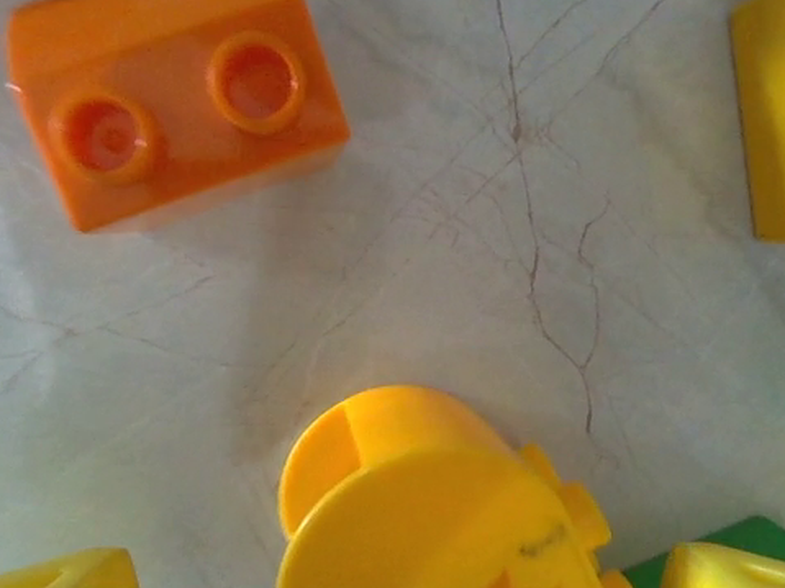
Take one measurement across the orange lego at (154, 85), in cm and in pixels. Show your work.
Physical size: about 3.1 cm
Edge pixels: (29, 128), (315, 31)
Apparent size = sqrt((315 - 29)^2 + (128 - 31)^2) = 302 px
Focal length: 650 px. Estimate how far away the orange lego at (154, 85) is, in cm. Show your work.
Depth = focal length * physical size / apparent size = 650 * 3.1 / 302 = 6.7 cm
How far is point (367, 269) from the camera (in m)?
0.101
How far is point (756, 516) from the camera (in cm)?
11.9
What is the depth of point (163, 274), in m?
0.097
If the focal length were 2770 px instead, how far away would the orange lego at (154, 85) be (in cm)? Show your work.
Depth = focal length * physical size / apparent size = 2770 * 3.1 / 302 = 28.4 cm
